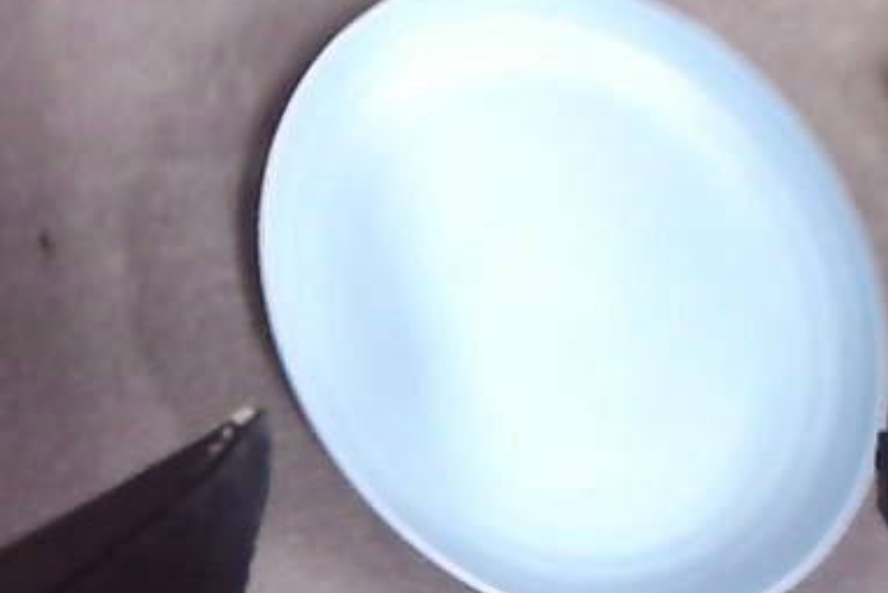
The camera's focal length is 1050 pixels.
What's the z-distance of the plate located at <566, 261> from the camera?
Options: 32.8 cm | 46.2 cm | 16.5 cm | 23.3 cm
32.8 cm

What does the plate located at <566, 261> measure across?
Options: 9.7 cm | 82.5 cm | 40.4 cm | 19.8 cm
19.8 cm

